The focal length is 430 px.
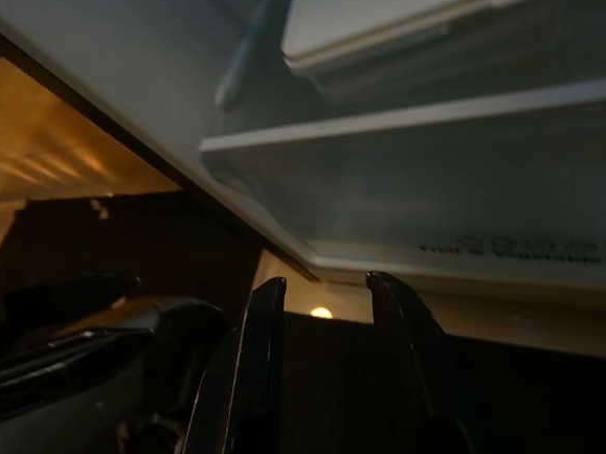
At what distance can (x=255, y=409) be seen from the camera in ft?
0.218

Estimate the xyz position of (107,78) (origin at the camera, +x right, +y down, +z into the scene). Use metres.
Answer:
(-0.137, -0.103, 0.287)

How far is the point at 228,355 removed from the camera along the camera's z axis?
3.02 inches

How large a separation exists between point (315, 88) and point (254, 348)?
8.74 inches

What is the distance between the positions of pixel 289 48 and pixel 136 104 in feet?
0.429

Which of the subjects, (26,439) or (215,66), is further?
(215,66)

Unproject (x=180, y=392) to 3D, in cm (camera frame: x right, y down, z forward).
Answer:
(-8.5, 11.5, 29.5)

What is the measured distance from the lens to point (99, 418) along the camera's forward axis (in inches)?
9.94

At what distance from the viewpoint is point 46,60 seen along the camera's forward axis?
0.258 metres

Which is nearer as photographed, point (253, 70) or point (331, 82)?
point (331, 82)

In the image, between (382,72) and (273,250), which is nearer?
(382,72)

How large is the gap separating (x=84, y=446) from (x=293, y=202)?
24.4cm

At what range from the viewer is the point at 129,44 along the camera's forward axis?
0.298 m

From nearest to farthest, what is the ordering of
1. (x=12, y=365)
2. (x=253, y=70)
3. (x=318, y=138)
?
(x=12, y=365)
(x=318, y=138)
(x=253, y=70)

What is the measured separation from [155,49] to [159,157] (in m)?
0.082

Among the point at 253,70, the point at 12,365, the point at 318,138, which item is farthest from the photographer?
the point at 253,70

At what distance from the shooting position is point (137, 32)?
302 mm

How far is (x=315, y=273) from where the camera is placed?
538 mm

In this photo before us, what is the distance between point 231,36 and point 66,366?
296mm

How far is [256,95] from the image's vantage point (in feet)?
1.259

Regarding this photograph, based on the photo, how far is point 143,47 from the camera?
1.007 ft

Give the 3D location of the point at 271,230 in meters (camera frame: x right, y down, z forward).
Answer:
(-0.034, 0.004, 0.452)

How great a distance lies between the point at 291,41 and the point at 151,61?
12.8cm
